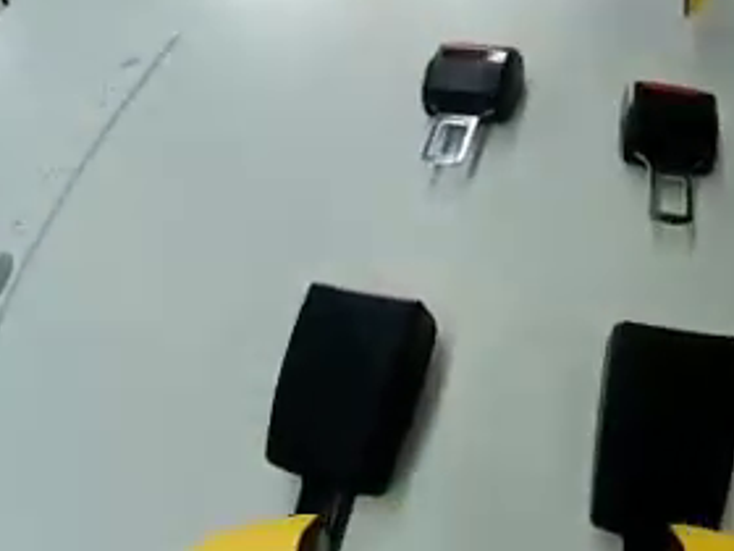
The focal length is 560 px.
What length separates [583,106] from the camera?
0.275 metres

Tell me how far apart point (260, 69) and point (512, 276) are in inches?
9.28

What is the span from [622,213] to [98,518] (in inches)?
11.19

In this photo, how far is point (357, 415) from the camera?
19.1 centimetres

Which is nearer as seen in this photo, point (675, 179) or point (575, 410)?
point (575, 410)

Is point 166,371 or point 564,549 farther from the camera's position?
point 166,371

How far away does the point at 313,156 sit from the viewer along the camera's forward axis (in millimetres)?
301

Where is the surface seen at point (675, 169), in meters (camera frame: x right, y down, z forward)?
(0.143, -0.051, 0.229)

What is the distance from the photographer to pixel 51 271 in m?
0.312

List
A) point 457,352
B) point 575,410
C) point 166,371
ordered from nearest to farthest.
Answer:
point 575,410, point 457,352, point 166,371

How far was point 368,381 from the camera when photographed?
7.66 inches

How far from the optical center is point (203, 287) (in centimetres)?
27.2

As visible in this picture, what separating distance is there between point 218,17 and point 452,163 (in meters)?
0.279

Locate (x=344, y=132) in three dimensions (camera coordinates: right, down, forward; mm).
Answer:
(-14, -79, 304)

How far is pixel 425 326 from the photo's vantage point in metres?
0.207

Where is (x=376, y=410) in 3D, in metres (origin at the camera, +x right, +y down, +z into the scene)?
(0.002, 0.047, 0.191)

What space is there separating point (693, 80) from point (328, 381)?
262 millimetres

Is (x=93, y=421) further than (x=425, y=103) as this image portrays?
No

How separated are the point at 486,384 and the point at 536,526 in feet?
0.194

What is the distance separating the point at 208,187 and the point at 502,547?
240mm

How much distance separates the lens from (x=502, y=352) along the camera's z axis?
0.712 feet

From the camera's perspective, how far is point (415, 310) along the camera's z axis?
0.203m

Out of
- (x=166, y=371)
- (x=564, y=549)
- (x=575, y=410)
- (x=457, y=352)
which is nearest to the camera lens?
(x=564, y=549)
